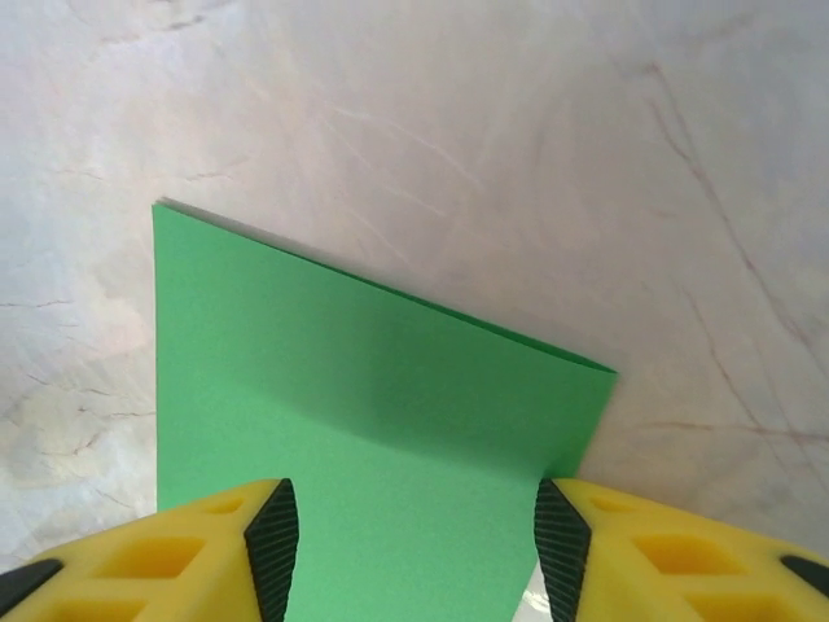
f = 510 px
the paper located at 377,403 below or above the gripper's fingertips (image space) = above
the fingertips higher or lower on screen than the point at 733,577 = higher
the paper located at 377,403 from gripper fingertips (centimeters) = 2.1
